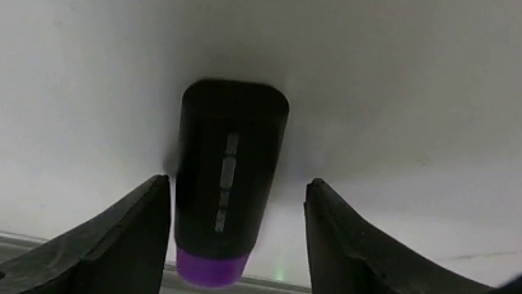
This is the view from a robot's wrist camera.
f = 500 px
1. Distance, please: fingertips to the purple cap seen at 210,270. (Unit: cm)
About 3.6cm.
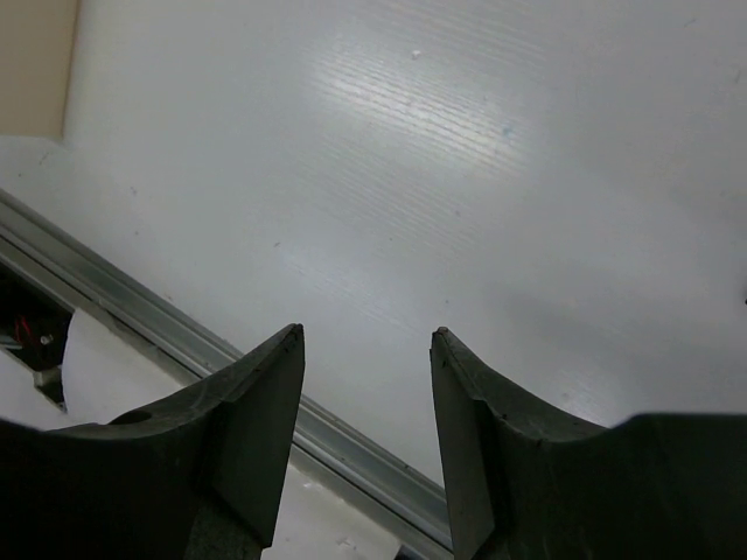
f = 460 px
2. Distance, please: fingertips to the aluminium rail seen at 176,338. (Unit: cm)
About 35.3cm.
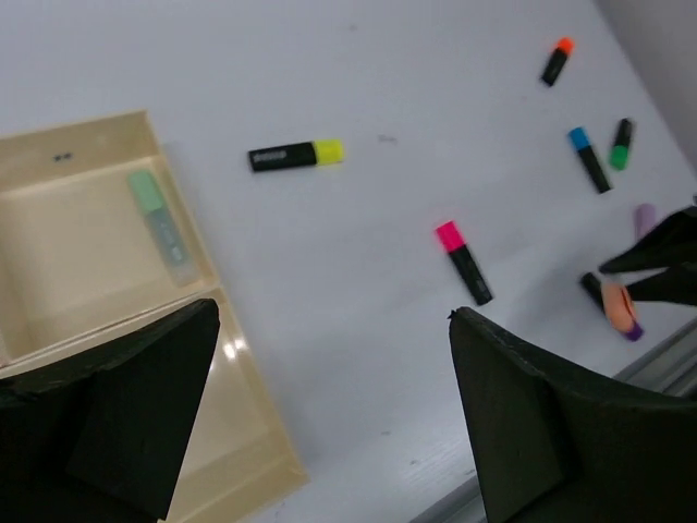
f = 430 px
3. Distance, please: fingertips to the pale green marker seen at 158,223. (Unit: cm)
About 30.5cm.
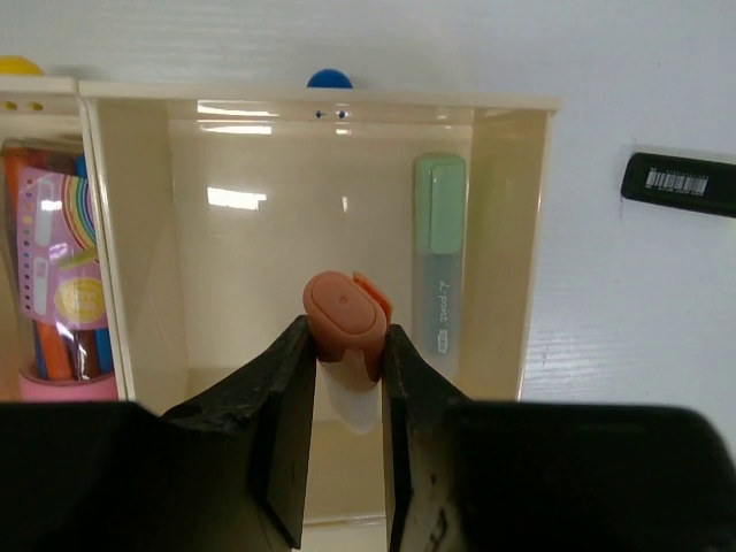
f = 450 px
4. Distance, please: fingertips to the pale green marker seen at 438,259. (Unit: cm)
About 8.7cm.
